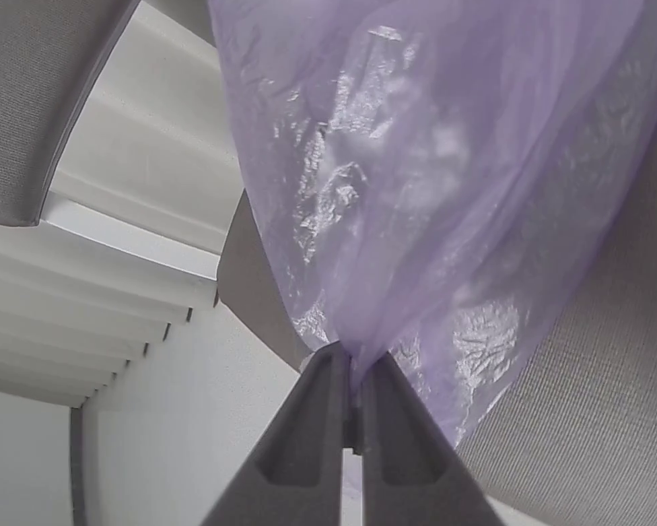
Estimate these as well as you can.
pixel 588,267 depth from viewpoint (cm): 10.9
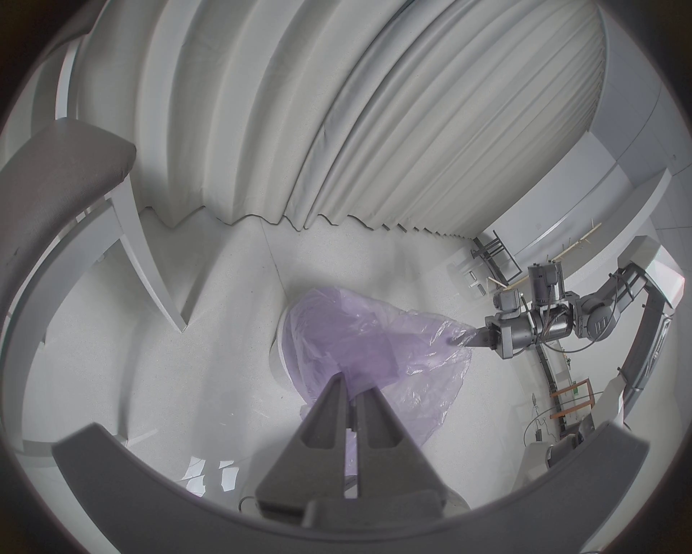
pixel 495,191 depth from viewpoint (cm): 146.3
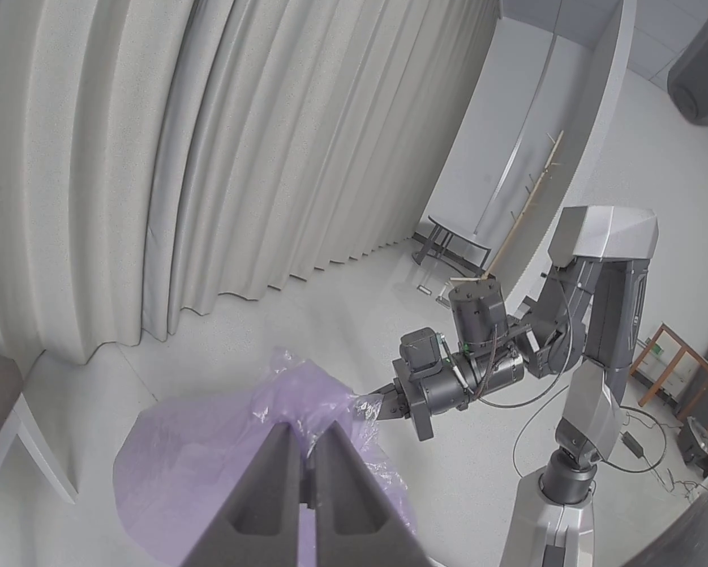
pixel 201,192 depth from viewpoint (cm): 73.4
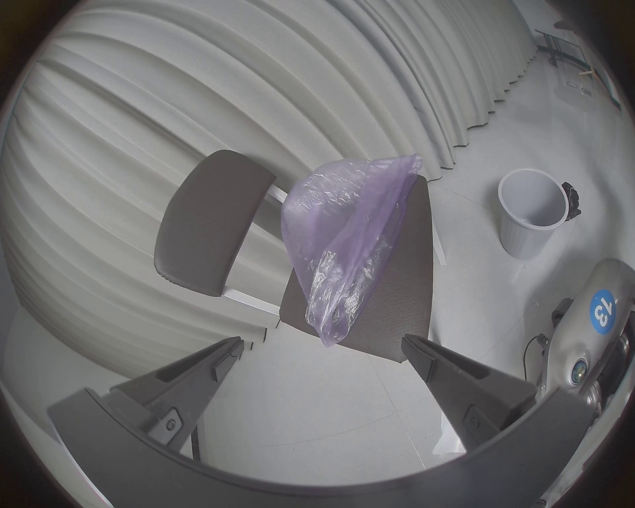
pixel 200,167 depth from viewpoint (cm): 36.6
